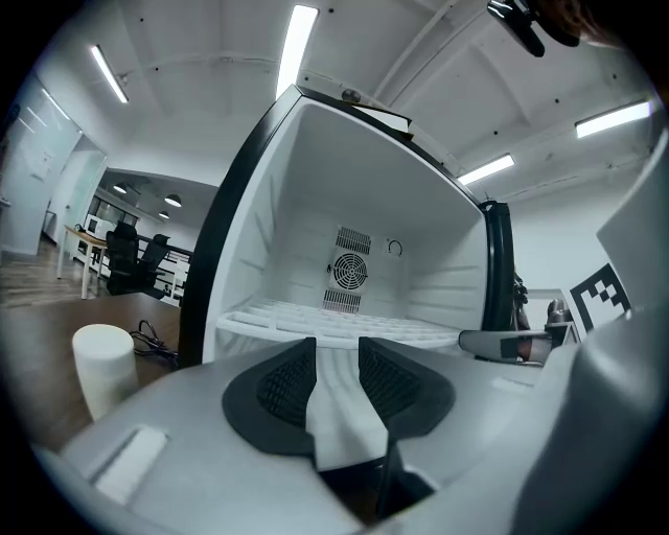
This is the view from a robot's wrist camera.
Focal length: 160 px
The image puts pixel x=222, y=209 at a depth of 3.7 in.
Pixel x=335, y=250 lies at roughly 13.4 in from the camera.
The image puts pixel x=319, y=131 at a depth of 6.3 in.
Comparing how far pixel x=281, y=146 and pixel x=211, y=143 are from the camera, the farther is pixel x=211, y=143.
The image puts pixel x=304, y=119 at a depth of 5.6 in.
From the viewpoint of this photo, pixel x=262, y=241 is 7.5 in away.
